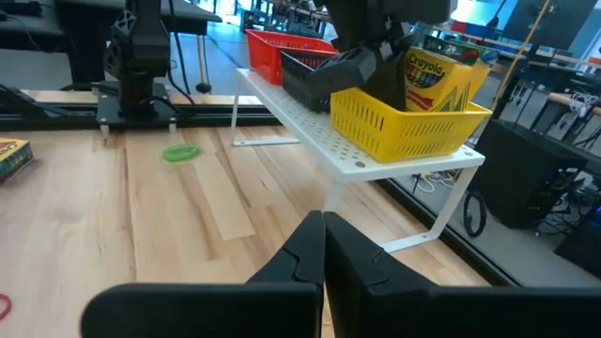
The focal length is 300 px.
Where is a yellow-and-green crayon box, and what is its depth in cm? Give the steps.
Pixel: (443, 83)
Opposite edges: (404, 77), (475, 92)
Size in pixels = sqrt((475 - 404)**2 + (92 - 77)**2) = 73 px
True size ~ 7.7 cm
Distance = focal length * true size / size in pixels = 300 * 7.7 / 73 = 31.6 cm
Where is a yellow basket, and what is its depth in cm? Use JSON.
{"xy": [397, 135], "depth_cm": 27.9}
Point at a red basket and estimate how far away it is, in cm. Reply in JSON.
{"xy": [261, 43], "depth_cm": 45.6}
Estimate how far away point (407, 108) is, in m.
0.33
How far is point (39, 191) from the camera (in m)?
0.37
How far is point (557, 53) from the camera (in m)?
2.39
